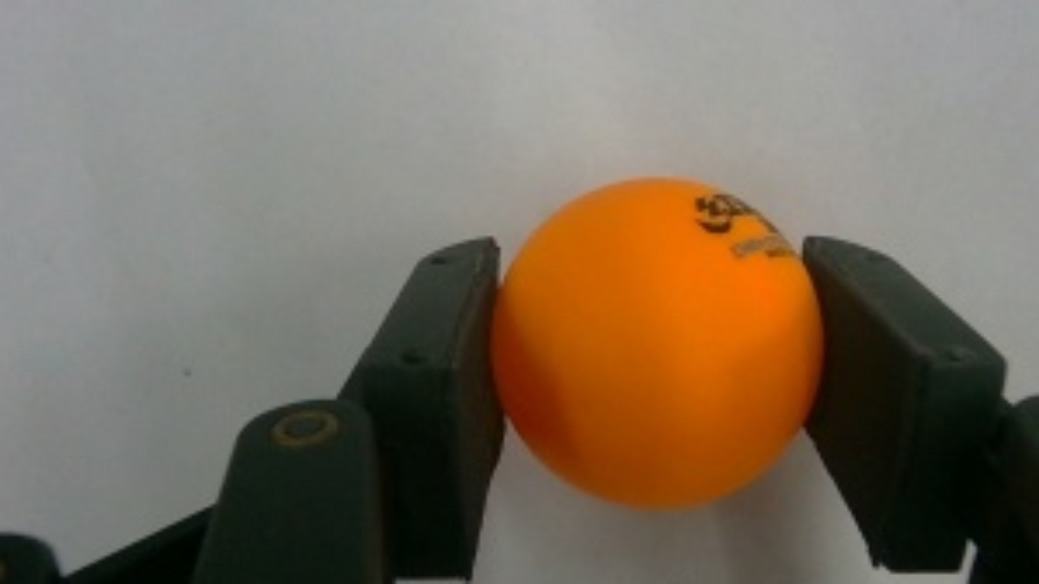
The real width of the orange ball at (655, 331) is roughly 0.040m.
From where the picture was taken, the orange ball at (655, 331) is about 0.084m away.
